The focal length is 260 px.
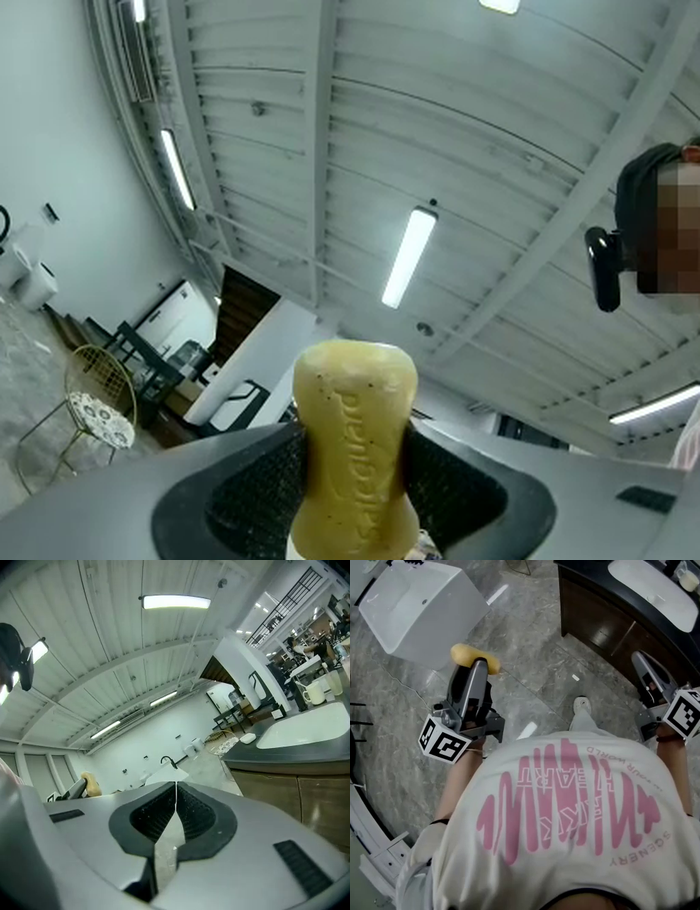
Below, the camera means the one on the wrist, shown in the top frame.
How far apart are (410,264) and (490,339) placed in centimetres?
147.3

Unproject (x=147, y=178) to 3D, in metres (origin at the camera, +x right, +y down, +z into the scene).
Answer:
(-3.166, -1.623, 3.297)

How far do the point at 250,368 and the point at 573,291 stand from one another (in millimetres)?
3871

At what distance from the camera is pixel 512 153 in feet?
4.57

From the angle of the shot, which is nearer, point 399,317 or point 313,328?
point 399,317

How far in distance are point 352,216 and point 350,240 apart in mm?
319

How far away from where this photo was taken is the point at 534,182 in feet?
4.68

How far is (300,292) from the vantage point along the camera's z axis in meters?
3.82

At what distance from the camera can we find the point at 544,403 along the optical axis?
284.2cm

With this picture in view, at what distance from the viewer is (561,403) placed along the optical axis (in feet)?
8.67

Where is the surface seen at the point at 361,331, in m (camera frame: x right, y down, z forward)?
(0.157, 0.733, 3.559)

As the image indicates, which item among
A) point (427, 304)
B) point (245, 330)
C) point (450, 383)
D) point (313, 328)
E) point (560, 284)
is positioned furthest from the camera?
point (245, 330)

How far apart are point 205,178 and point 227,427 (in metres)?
3.19

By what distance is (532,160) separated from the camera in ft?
4.41

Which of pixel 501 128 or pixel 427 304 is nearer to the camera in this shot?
pixel 501 128

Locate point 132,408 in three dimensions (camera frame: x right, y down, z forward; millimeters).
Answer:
(-2419, 1380, 2126)

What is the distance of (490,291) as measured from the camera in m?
2.22

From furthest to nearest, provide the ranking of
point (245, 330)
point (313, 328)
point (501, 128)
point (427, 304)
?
point (245, 330) > point (313, 328) > point (427, 304) > point (501, 128)

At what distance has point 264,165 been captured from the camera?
2.58m

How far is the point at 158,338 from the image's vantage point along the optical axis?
4478mm

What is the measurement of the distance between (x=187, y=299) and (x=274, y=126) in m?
4.31

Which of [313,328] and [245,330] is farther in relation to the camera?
[245,330]

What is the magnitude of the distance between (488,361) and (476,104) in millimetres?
2831
